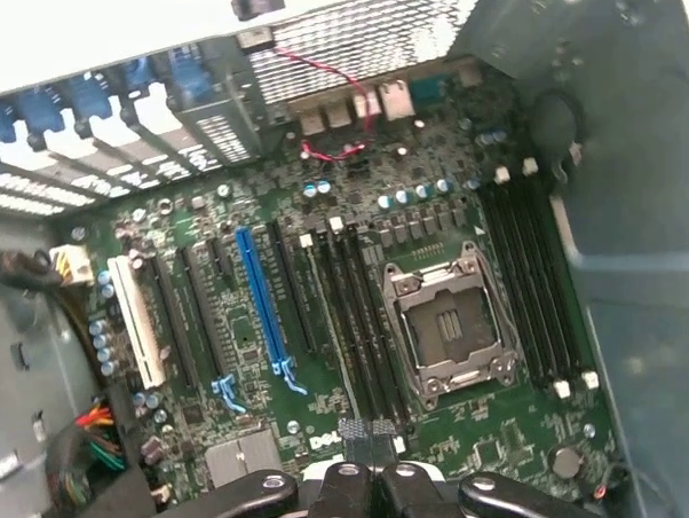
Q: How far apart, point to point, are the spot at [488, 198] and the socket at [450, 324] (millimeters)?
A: 91 millimeters
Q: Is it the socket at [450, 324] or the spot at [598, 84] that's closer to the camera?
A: the spot at [598, 84]
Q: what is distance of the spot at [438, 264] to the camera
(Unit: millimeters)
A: 311 millimeters
